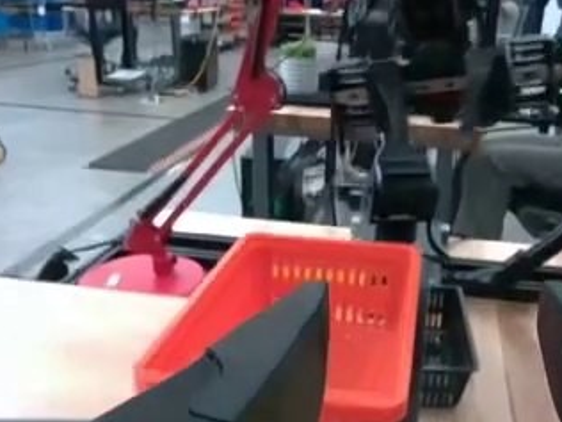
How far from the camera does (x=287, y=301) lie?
3.71 inches

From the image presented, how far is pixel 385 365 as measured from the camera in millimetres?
350

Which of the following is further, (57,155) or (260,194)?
(57,155)

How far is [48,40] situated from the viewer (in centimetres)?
574.1

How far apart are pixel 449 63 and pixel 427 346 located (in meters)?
0.308

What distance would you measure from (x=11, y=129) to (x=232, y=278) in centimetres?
476.7

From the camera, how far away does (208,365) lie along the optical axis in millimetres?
74

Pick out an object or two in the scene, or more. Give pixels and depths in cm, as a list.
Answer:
- orange basket (372, 337): 37.2 cm

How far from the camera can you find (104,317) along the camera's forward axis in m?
0.418

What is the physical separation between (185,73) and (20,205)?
103.91 inches

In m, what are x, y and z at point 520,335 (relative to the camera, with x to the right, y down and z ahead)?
(0.278, 0.146, 0.634)

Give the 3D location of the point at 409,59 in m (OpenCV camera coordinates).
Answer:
(0.111, -0.131, 0.487)

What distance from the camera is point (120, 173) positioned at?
12.257 ft

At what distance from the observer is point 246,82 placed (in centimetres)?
65.6

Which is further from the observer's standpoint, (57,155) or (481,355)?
(57,155)

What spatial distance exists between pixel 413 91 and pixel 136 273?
0.423 metres

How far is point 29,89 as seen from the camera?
5689 mm

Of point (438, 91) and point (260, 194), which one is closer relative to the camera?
point (438, 91)
